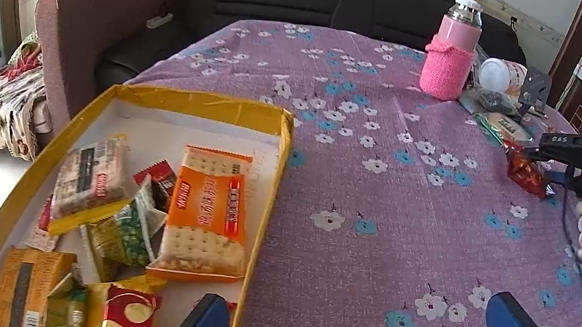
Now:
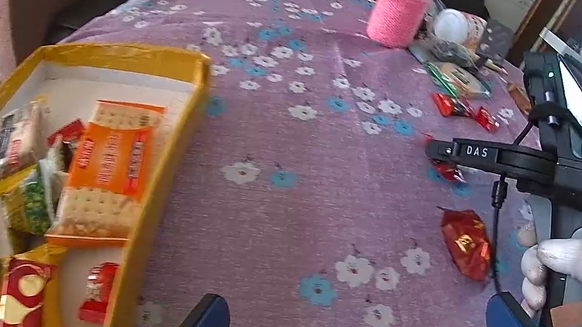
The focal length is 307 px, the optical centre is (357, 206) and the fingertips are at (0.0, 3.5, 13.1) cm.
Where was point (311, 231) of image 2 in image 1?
[392, 273]
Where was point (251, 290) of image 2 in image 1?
[343, 323]
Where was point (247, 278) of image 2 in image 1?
[340, 313]
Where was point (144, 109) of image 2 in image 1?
[232, 158]
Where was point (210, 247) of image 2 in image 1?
[305, 286]
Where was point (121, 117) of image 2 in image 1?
[213, 164]
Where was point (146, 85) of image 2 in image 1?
[227, 133]
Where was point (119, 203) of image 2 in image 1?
[222, 243]
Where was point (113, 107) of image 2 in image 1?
[203, 154]
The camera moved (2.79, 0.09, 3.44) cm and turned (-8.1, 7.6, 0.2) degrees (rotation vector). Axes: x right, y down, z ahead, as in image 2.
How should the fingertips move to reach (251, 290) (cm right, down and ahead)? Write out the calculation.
Same point in image 1: (343, 323)
Lens distortion: too large to triangulate
Depth ~ 16.9 cm
Right of the camera ~ -6.2 cm
Down from the camera ~ 4.9 cm
Offset = (right, down, depth) - fingertips = (-6.2, 4.9, 16.9) - (0.0, 3.5, 13.1) = (-6.2, 1.4, 3.8) cm
Is that point where the fingertips would close? no
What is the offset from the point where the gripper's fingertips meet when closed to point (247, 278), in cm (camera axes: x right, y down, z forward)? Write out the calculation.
Same point in image 1: (340, 313)
Lens distortion: too large to triangulate
Depth ~ 17.2 cm
Right of the camera ~ -6.5 cm
Down from the camera ~ 4.3 cm
Offset = (right, down, depth) - fingertips = (-6.5, 4.3, 17.2) - (0.0, 3.5, 13.1) = (-6.5, 0.8, 4.1) cm
Is that point where the fingertips would close? no
